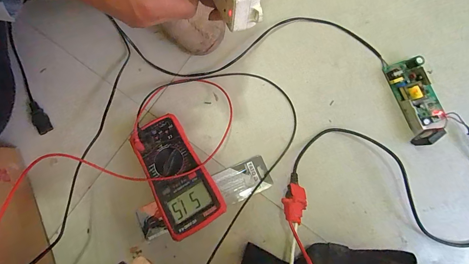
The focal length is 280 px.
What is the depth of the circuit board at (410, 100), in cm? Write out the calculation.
Edge pixels: (401, 60), (433, 144)
Actual span ≈ 16.4 cm
Apparent span = √((433 − 401)² + (144 − 60)²) = 90 px
Depth = focal length × actual span / apparent span = 280 × 16.4 / 90 = 51.0 cm
